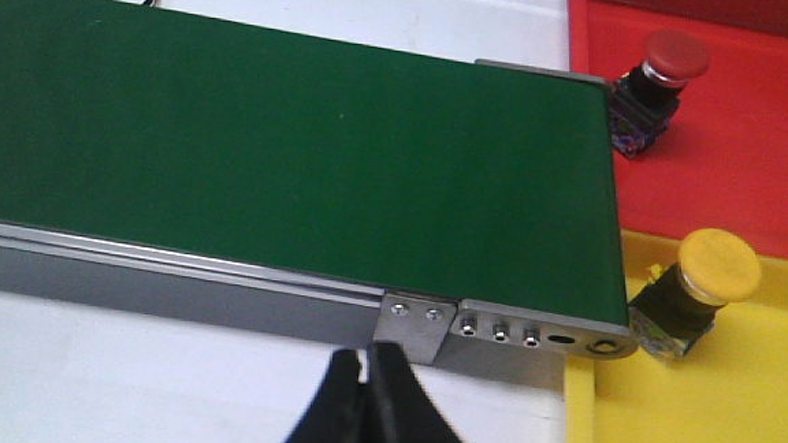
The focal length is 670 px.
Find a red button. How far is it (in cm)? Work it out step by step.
Position in the image: (677, 54)
Edge pixels: (647, 54), (707, 54)
Apparent span = 707 - 647 = 60 px
Real span: about 3.5 cm
Distance from the camera = focal length * real span / apparent span = 670 * 3.5 / 60 = 39.1 cm
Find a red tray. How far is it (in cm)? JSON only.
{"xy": [727, 166], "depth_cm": 44.5}
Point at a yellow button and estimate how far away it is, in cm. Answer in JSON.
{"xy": [717, 261], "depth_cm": 30.9}
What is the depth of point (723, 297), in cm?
30.3
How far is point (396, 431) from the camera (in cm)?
8.4
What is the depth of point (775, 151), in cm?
45.7
